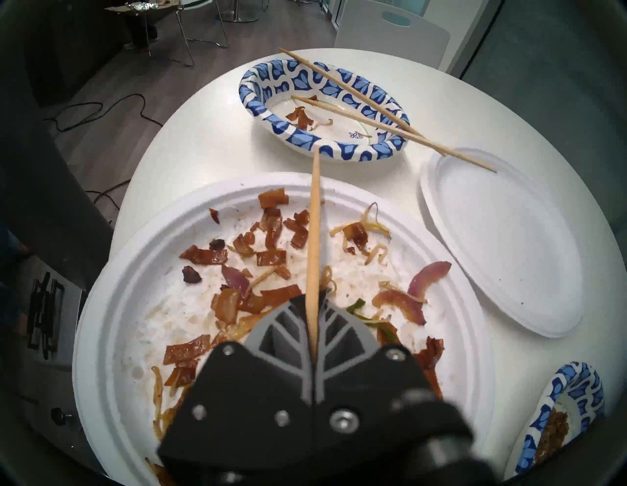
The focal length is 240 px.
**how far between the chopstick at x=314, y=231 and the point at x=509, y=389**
20.4 centimeters

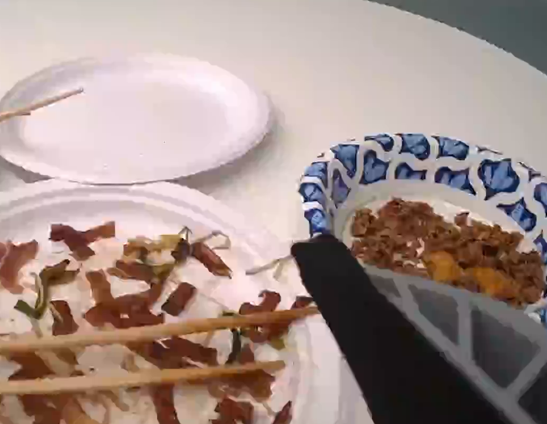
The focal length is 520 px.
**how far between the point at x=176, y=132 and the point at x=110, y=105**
8.0 centimeters

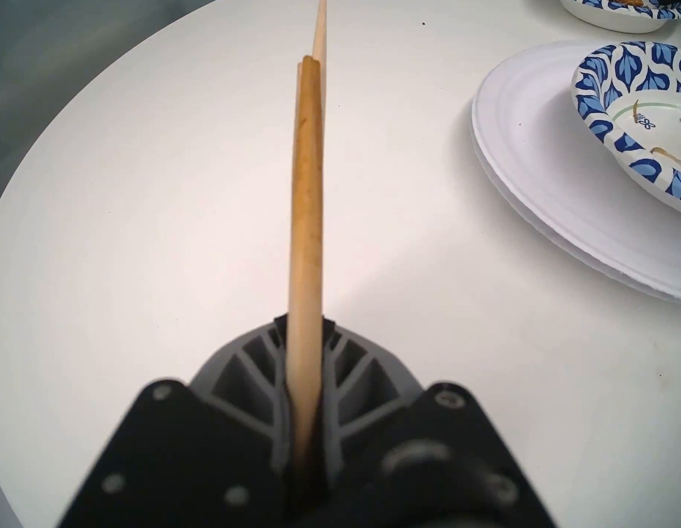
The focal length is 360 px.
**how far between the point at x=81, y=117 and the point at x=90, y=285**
29.6 centimeters

